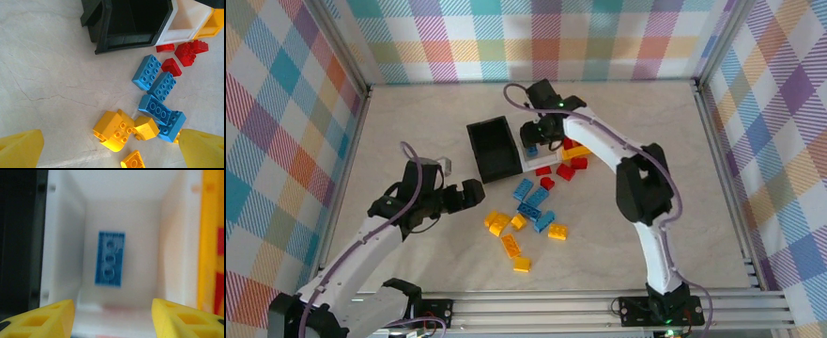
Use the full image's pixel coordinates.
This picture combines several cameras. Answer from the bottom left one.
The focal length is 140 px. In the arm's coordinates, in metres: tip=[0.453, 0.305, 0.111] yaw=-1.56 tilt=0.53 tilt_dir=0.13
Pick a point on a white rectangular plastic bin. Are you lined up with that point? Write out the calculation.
White rectangular plastic bin: at (63, 240)
Going straight down, the gripper lands at: (116, 288)
Error right in the image: about -0.046 m
Error up in the image: about 0.052 m
Image right, in the arm's axes = (cos(yaw), sin(yaw)) = (cos(-1.56), sin(-1.56)) = (0.011, -1.000)
Image up, in the arm's axes = (-sin(yaw), cos(yaw)) = (1.000, 0.011)
Move = error right * image right + error up * image up = -0.046 * (0.011, -1.000) + 0.052 * (1.000, 0.011) = (0.051, 0.047) m
Goal = tip + move = (0.453, 0.305) + (0.051, 0.047) = (0.504, 0.352) m
Distance to move = sqrt(0.051^2 + 0.047^2) = 0.069 m
Lined up (within 0.02 m)? 0.069 >= 0.02, so no
